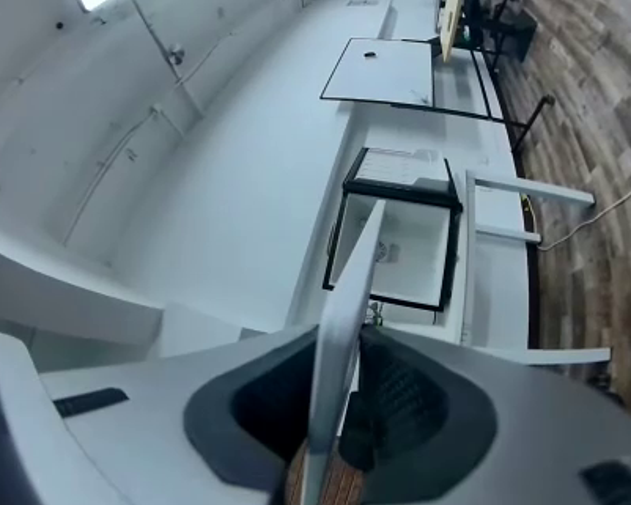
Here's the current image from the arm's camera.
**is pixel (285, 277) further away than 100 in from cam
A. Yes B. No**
B.

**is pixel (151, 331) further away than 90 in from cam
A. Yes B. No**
B.

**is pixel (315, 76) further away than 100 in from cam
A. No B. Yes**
A.

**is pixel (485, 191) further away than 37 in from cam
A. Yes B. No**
A.

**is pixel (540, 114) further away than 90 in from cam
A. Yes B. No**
B.

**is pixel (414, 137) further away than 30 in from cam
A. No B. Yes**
B.

